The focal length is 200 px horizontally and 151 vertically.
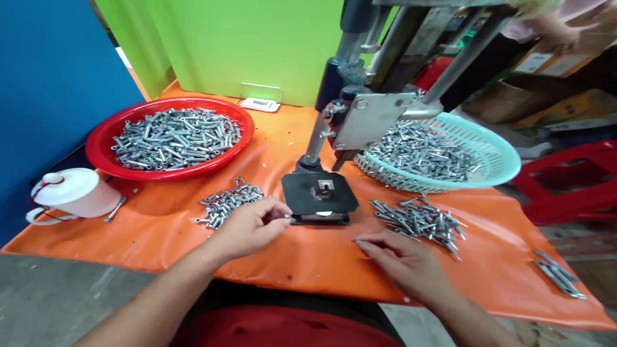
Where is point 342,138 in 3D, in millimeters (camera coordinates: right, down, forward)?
(34, -52, 231)

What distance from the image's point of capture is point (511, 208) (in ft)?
1.613

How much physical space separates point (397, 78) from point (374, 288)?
375 millimetres

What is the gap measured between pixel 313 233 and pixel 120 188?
1.383 ft

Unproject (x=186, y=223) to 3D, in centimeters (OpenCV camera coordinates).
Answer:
(-22.4, 12.6, 33.5)

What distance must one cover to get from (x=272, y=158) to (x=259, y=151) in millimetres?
40

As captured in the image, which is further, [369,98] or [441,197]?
[441,197]

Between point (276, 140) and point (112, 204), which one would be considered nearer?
point (112, 204)

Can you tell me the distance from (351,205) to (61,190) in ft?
1.600

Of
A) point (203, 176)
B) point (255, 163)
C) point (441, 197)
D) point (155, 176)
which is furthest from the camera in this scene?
point (441, 197)

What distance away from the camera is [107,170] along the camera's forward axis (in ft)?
0.902

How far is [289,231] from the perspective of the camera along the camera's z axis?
1.222 feet

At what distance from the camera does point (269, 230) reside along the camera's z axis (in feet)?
0.803

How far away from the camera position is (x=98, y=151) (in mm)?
292

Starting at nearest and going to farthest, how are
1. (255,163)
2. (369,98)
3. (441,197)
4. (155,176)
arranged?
(369,98), (155,176), (255,163), (441,197)

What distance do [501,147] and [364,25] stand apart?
43.4cm

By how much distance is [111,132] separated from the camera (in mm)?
336

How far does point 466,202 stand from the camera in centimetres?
49.7

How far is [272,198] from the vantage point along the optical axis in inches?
10.75

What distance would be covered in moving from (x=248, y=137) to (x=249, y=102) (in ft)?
1.030

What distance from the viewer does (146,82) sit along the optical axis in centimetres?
50.8

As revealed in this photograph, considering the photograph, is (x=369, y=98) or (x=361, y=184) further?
(x=361, y=184)

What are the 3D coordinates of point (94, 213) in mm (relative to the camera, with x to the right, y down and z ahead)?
(-376, 98, 280)
